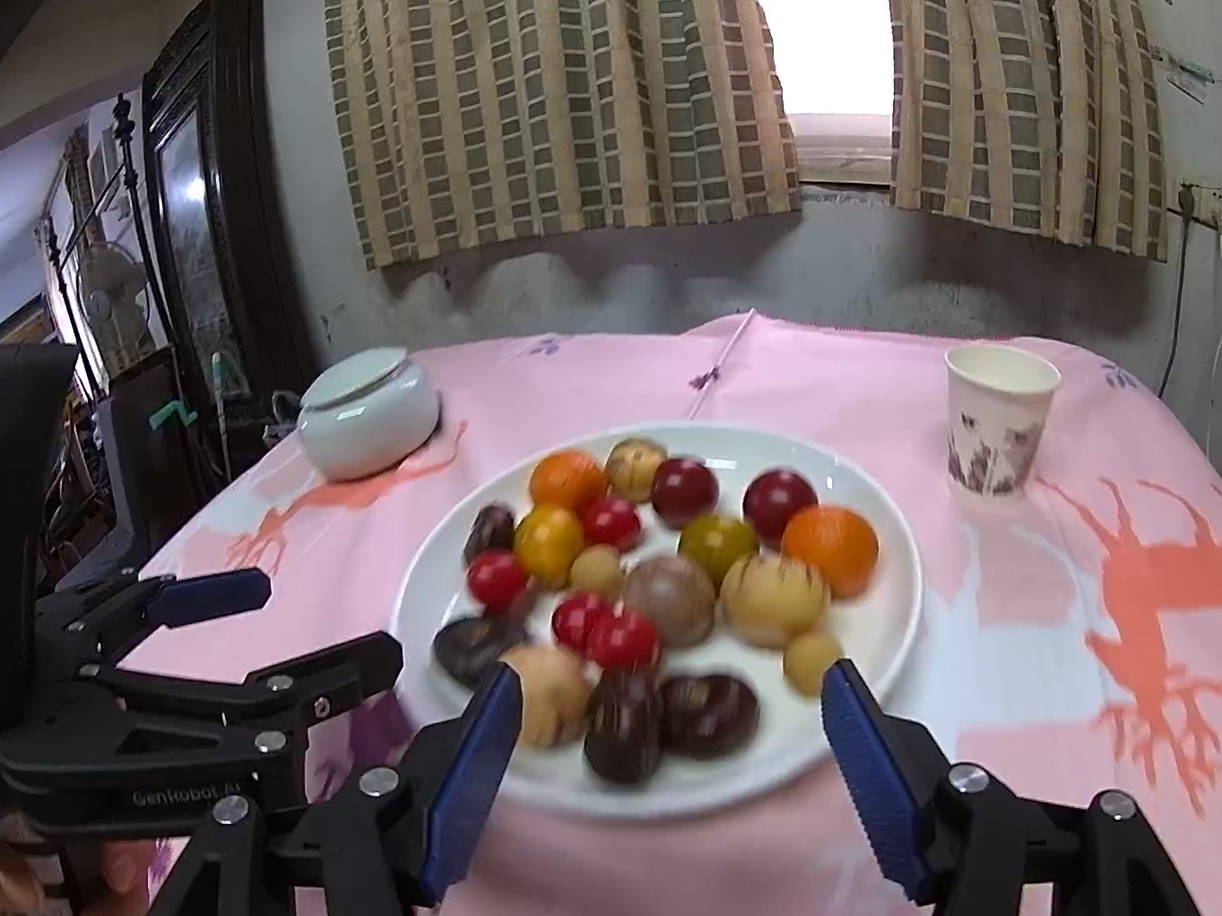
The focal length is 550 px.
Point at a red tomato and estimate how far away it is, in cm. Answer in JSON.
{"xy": [495, 577], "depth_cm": 25.3}
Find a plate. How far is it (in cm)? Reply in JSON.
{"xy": [879, 626], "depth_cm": 22.3}
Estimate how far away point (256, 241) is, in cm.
93.4
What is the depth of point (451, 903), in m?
0.161
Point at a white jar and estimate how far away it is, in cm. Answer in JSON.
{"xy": [370, 407], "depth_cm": 39.9}
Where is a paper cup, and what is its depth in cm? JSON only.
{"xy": [998, 387], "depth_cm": 24.6}
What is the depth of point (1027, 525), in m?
0.271
